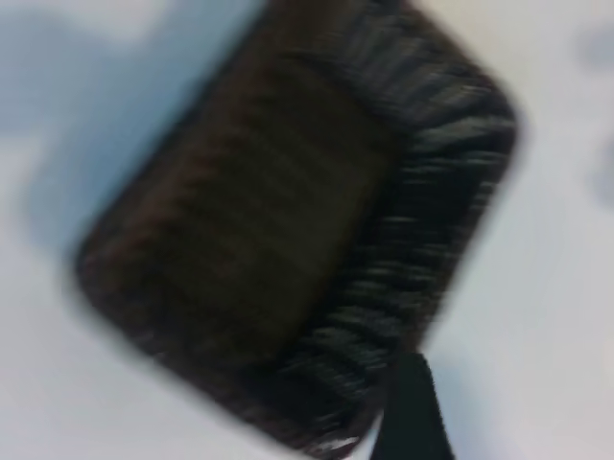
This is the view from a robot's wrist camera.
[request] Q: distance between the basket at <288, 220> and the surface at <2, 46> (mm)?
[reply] Roughly 210 mm.
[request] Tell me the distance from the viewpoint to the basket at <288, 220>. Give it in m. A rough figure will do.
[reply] Somewhere near 0.36 m.
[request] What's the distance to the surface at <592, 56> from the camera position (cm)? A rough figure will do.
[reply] That's 49 cm.
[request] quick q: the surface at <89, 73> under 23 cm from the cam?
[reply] Nope
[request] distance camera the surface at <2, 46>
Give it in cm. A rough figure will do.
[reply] Close to 31 cm.
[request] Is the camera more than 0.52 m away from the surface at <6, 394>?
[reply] Nope
